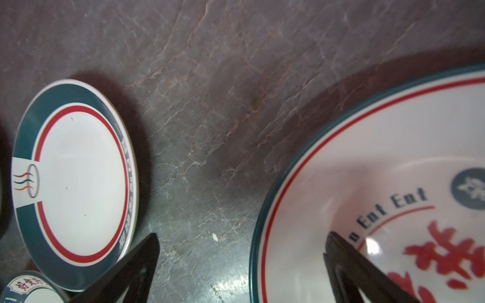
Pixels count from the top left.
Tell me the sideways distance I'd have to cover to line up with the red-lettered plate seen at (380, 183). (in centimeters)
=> 8 cm to the right
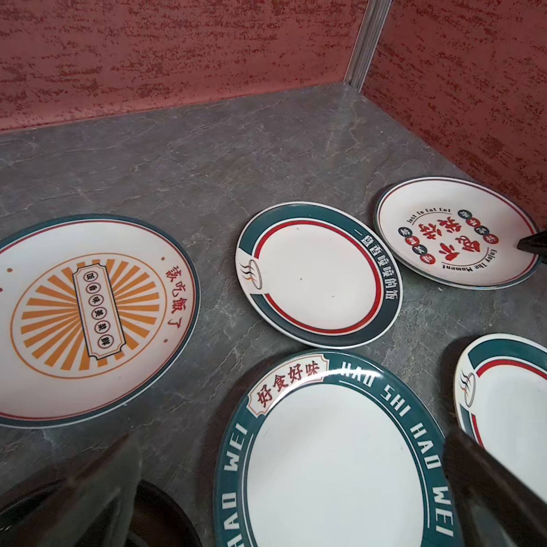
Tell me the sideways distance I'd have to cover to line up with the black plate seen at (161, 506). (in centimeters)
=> 8 cm to the left
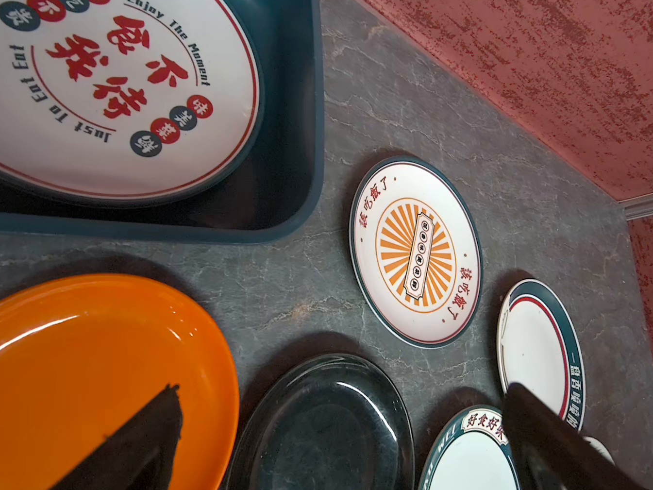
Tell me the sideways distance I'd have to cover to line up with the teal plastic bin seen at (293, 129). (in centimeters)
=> 3 cm to the left
